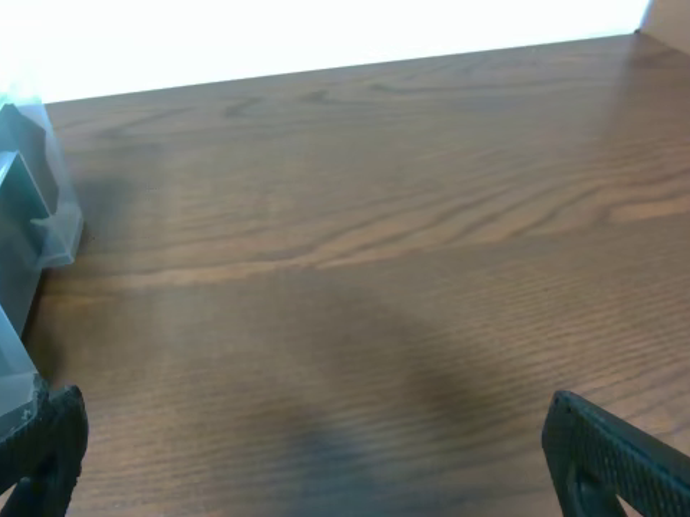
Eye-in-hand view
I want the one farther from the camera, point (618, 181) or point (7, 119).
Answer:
point (618, 181)
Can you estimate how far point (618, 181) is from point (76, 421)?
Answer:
42.7 cm
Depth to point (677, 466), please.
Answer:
6.8 cm
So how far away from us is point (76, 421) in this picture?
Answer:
9.0 cm
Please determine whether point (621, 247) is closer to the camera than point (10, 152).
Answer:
no
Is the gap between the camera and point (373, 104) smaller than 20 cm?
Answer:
no
